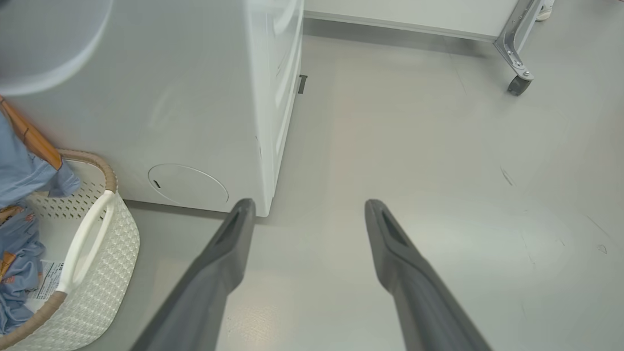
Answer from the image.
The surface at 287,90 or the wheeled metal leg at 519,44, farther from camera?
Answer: The wheeled metal leg at 519,44 is further.
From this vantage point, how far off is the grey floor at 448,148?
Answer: The camera is 61 cm from the grey floor at 448,148.
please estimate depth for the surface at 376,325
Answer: Its depth is about 36 cm.
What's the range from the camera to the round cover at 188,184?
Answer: The depth is 37 cm.
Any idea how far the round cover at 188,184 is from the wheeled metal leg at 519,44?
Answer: Roughly 99 cm.
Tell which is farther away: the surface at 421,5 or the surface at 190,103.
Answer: The surface at 421,5, by depth.
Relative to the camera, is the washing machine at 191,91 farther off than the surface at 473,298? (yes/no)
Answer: No.
